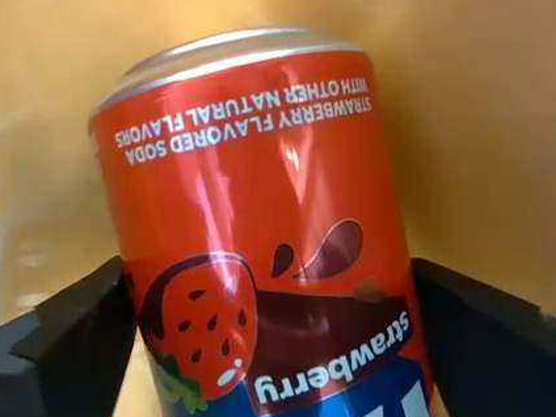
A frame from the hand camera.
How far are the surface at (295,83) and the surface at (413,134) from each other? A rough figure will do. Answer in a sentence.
The surface at (413,134) lies at a distance from the surface at (295,83) of about 7 centimetres.
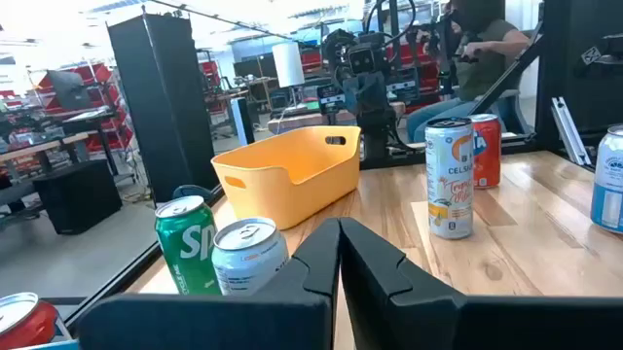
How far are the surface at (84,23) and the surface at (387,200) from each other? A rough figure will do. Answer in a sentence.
The surface at (387,200) lies at a distance from the surface at (84,23) of about 534 centimetres.
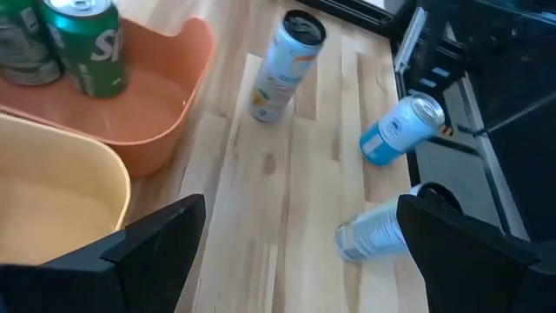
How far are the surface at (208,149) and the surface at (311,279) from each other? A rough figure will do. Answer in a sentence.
The surface at (311,279) lies at a distance from the surface at (208,149) of about 21 centimetres.
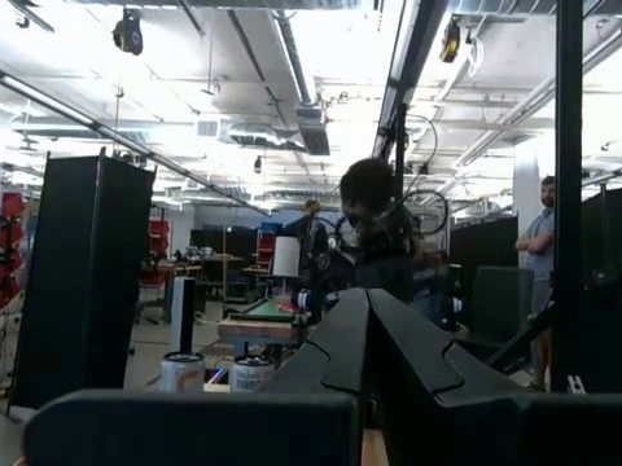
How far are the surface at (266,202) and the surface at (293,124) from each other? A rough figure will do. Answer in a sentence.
The surface at (293,124) lies at a distance from the surface at (266,202) of about 106 centimetres.
